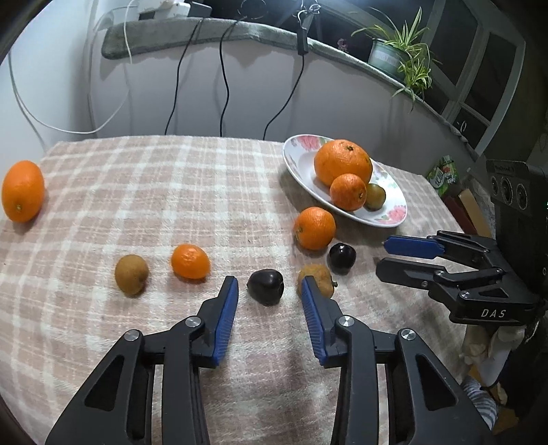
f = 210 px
Which is wider in real life, the small orange fruit at 314,227 or the dark fruit at 265,284?
small orange fruit
For moving the floral white plate at 299,149 to the dark fruit at 265,284, state the direction in the image: up or down.
down
To put the small orange fruit at 314,227 at the floral white plate at 299,149, which way in the frame must it move? Answer with up or down.
up
For the small orange fruit at 314,227 to reach the floral white plate at 299,149, which depth direction relative to the camera is needed: farther or closer?
farther
